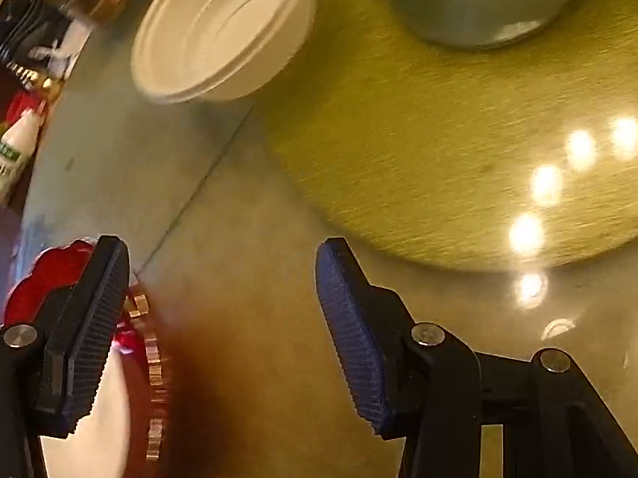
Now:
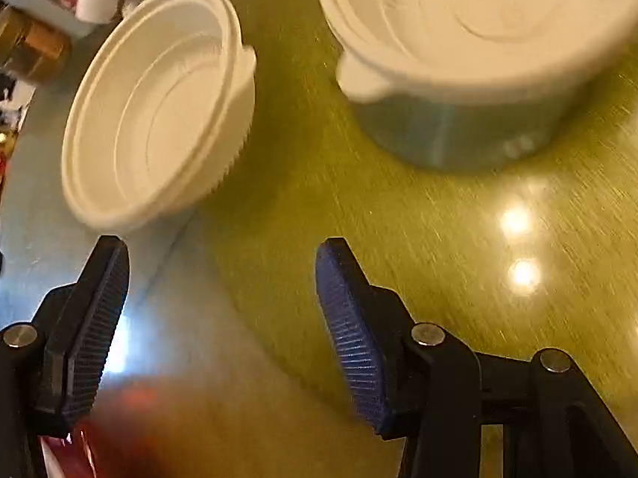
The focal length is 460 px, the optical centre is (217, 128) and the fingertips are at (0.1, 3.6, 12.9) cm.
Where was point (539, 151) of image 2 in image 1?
[546, 30]
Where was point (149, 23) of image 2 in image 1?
out of view
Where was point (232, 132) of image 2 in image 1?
[294, 27]
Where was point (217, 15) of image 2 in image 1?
out of view
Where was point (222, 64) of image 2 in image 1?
out of view
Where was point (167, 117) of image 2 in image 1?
[231, 29]
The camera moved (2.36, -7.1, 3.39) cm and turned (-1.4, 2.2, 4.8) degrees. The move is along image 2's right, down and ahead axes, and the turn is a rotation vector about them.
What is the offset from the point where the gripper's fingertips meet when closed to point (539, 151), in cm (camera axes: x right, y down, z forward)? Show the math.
Same point in image 1: (546, 30)
Lens distortion: too large to triangulate
Depth ≈ 14.6 cm
Right of the camera ≈ 12.5 cm
Down from the camera ≈ 0.9 cm
Offset = (right, down, depth) − fingertips = (12.5, 0.9, 14.6) − (0.1, 3.6, 12.9) = (12.4, -2.7, 1.7) cm
Would the fingertips close on that exact spot? no
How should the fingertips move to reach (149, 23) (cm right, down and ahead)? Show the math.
Same point in image 1: out of view, so can't triangulate
Depth ≈ 29.1 cm
Right of the camera ≈ -4.4 cm
Down from the camera ≈ -6.8 cm
Offset = (right, down, depth) − fingertips = (-4.4, -6.8, 29.1) − (0.1, 3.6, 12.9) = (-4.5, -10.4, 16.2) cm
Would the fingertips close on that exact spot? no
